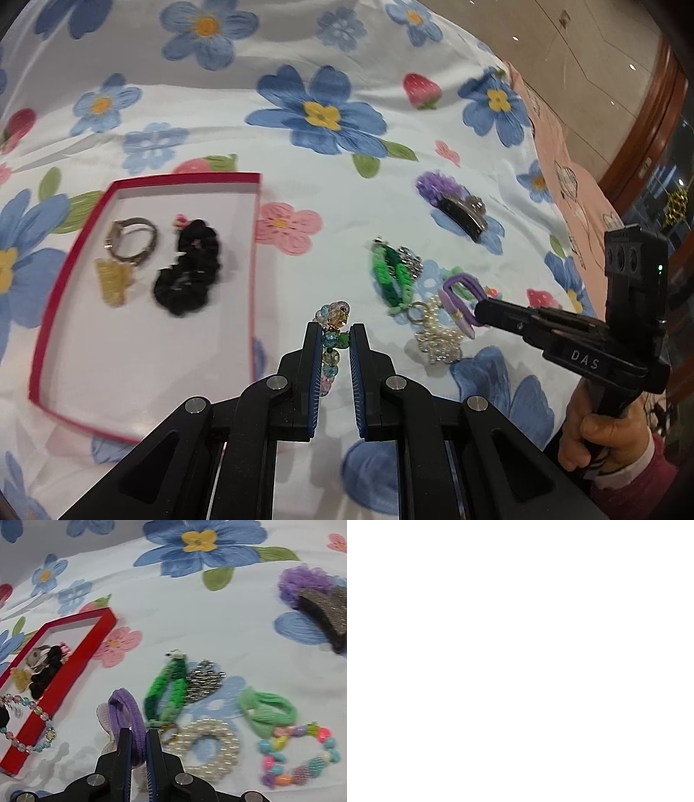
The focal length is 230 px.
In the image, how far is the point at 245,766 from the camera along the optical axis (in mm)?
156

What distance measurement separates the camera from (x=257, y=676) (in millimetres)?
212

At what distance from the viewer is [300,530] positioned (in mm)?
363

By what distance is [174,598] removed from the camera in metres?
0.34

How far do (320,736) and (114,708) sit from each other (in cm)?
16.1

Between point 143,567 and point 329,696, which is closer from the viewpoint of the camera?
point 329,696

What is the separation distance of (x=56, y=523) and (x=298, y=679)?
62.1 centimetres

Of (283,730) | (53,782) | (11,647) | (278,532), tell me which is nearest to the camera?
(283,730)

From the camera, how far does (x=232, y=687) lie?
0.21 m

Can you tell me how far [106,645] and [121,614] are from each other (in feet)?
0.22

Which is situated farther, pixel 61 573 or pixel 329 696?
pixel 61 573

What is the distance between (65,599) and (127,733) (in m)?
0.49

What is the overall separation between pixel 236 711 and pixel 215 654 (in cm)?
7.4

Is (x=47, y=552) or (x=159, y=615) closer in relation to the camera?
(x=159, y=615)

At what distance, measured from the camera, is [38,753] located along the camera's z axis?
0.22m

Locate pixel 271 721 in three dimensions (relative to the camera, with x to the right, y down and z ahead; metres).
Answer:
(0.079, 0.046, 0.165)

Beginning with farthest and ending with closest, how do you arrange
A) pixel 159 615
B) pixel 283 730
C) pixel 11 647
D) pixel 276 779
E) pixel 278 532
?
pixel 11 647 > pixel 278 532 > pixel 159 615 > pixel 283 730 > pixel 276 779

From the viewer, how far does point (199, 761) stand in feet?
0.56

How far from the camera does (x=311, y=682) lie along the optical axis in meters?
0.19

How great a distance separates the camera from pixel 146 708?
0.723 ft

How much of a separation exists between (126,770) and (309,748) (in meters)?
0.14

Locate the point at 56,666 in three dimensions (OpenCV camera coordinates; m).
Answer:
(-0.167, 0.006, 0.298)

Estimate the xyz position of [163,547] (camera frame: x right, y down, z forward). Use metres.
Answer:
(-0.014, -0.251, 0.461)
